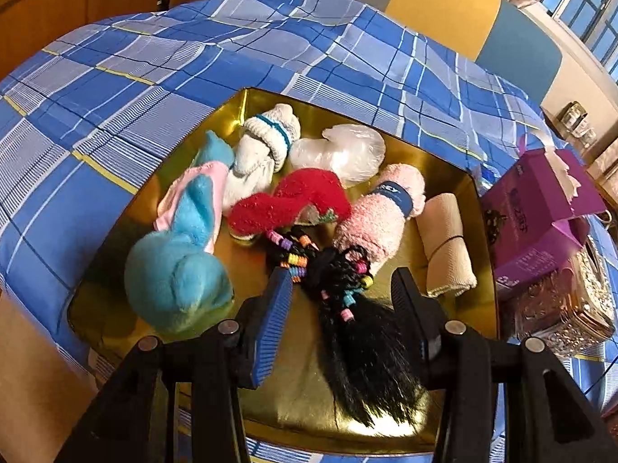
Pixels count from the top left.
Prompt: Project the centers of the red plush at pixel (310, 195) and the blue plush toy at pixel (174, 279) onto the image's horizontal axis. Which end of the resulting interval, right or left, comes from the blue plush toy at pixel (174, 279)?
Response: Left

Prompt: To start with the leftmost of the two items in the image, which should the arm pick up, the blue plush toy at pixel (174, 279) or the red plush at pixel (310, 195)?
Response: The blue plush toy

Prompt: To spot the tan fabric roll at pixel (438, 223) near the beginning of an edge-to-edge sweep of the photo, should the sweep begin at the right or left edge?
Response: Right

